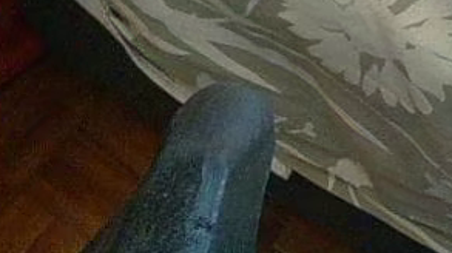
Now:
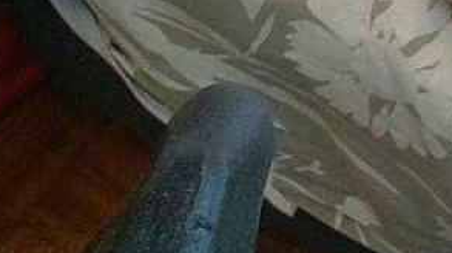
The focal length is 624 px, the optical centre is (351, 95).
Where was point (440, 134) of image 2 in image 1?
[427, 91]
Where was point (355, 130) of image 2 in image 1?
[346, 89]
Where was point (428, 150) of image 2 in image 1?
[416, 106]
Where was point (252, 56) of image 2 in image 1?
[247, 18]
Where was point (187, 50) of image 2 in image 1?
[184, 13]
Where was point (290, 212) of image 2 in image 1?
[285, 175]
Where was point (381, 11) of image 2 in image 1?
out of view
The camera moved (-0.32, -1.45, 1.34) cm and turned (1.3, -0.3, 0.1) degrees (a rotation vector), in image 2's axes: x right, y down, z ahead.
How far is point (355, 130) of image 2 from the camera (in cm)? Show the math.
In image 1: (346, 89)
Lens distortion: small
Without the rotation = (346, 89) rotated by (-1.3, 0.3, -0.1) degrees = (349, 103)
Disparity in y = 103 − 130 = -27 px
Pixels from centre = 103 − 95 = 8 px
Depth = (focal length × move down − pixels from centre × move ahead) / disparity = (624 × (-1.45) − 8 × 1.34) / (-27) = (-904.8 − 10.72) / (-27) = -915.52 / (-27) = 33.9 cm
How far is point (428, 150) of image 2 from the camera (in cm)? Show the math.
In image 1: (416, 106)
Lens distortion: small
Without the rotation = (416, 106) rotated by (-1.3, 0.3, -0.1) degrees = (419, 120)
Disparity in y = 120 − 150 = -30 px
Pixels from centre = 120 − 95 = 25 px
Depth = (focal length × move down − pixels from centre × move ahead) / disparity = (624 × (-1.45) − 25 × 1.34) / (-30) = (-904.8 − 33.5) / (-30) = -938.3 / (-30) = 31.3 cm
